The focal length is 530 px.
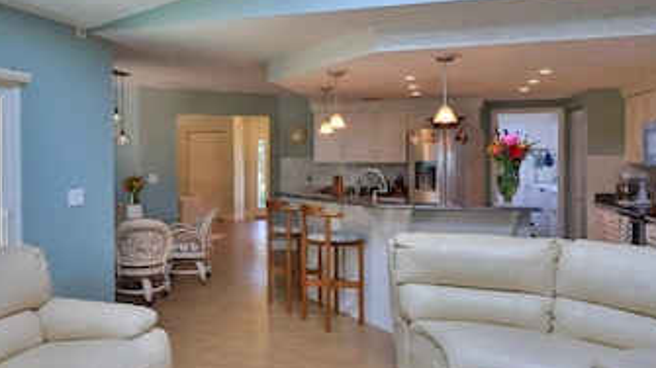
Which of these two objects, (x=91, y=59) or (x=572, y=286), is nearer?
(x=572, y=286)

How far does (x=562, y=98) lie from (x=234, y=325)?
5561 mm

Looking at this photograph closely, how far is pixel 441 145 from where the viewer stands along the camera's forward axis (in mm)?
7228

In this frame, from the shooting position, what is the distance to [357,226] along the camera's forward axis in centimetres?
493

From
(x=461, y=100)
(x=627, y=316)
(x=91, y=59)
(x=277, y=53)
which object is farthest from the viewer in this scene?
(x=461, y=100)

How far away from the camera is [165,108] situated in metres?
7.87

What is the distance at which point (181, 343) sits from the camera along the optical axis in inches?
161

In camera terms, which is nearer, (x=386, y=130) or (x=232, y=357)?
(x=232, y=357)

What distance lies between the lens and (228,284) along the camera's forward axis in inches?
235

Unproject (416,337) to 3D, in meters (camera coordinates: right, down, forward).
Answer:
(0.50, 0.90, 3.21)

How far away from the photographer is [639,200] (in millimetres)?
6083

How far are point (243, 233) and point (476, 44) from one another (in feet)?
21.7

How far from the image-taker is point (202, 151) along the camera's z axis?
37.0ft

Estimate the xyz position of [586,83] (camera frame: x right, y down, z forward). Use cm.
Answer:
(278, -111, 604)

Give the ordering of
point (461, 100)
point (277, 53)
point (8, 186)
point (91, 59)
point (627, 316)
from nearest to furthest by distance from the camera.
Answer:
point (627, 316), point (8, 186), point (91, 59), point (277, 53), point (461, 100)

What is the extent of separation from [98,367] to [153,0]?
2.57m

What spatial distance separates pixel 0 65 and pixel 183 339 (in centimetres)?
245

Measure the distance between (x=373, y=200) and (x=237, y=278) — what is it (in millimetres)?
2229

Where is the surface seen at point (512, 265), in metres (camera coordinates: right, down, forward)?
(1.06, 0.47, 3.26)

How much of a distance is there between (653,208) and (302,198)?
11.3ft

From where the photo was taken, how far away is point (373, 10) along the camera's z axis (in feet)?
11.5

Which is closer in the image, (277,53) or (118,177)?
(277,53)

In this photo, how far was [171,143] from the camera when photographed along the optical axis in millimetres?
7970
